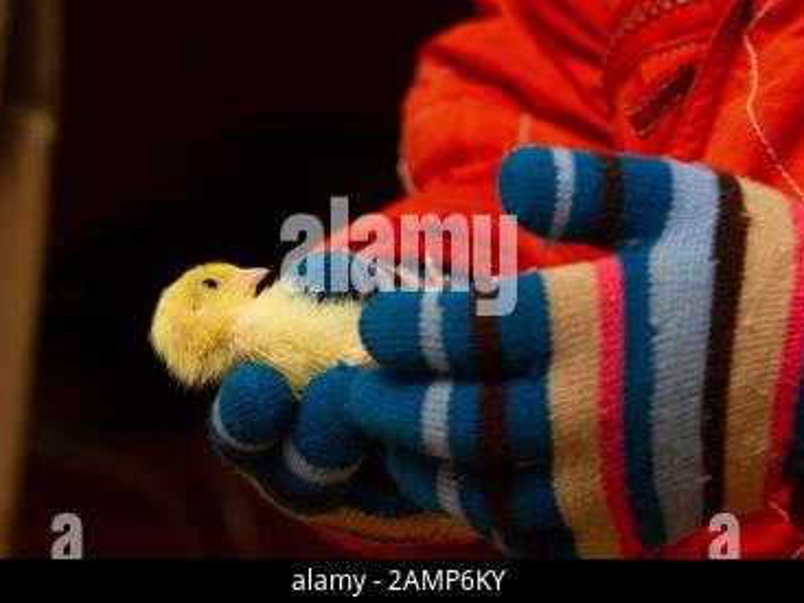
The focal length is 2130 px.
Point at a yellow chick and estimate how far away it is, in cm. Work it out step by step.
Position in the image: (250, 327)
Edges: (154, 319), (360, 338)
Span in pixels = √((360 − 154)² + (338 − 319)²) = 207 px
True span ≈ 6.8 cm
Distance from the camera = focal length × true span ÷ span in pixels = 2130 × 6.8 ÷ 207 = 70.0 cm
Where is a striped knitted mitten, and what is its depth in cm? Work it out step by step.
Position in the image: (318, 448)
Edges: (253, 365), (393, 549)
Span in pixels = √((393 − 253)² + (549 − 365)²) = 231 px
True span ≈ 7.5 cm
Distance from the camera = focal length × true span ÷ span in pixels = 2130 × 7.5 ÷ 231 = 69.2 cm
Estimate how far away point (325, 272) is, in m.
0.711
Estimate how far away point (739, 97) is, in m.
0.747
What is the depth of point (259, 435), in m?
0.678
